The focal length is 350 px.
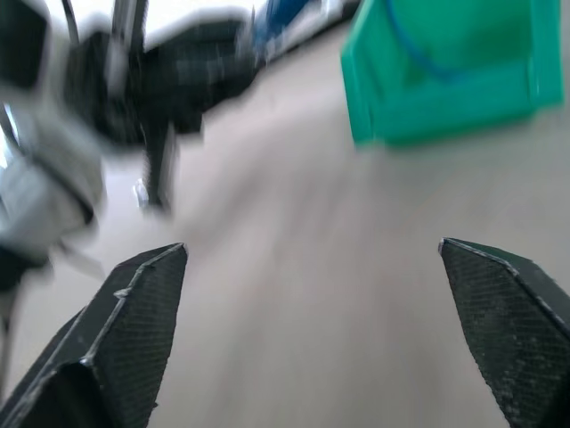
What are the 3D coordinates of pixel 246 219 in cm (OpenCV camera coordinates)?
(-3.0, 0.4, 30.6)

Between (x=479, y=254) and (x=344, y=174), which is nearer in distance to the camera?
(x=479, y=254)

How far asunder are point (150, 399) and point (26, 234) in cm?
22.3

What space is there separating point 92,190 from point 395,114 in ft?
0.723

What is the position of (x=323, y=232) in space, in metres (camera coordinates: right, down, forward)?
(0.030, 0.012, 0.244)

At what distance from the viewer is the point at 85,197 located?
25.1 centimetres

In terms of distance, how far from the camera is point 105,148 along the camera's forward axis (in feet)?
0.622

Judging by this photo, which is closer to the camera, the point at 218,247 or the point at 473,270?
the point at 473,270

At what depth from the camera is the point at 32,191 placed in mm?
230

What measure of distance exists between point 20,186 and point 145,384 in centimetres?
21.9

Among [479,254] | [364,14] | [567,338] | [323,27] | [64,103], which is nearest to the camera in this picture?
[567,338]

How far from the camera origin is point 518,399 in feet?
0.223

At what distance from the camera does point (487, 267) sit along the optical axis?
7.8cm

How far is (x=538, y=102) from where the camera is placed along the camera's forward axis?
0.187 metres

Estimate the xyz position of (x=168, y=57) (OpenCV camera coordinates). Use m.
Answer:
(-0.056, -0.079, 0.174)

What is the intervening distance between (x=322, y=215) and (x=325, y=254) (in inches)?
1.48

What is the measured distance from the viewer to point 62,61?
0.536 feet

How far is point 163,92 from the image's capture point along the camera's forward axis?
176 mm

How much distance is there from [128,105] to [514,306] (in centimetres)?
18.0

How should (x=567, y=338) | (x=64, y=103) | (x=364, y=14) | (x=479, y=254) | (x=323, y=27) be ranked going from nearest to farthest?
(x=567, y=338), (x=479, y=254), (x=64, y=103), (x=364, y=14), (x=323, y=27)

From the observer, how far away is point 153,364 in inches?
2.93

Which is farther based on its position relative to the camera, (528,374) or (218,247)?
(218,247)
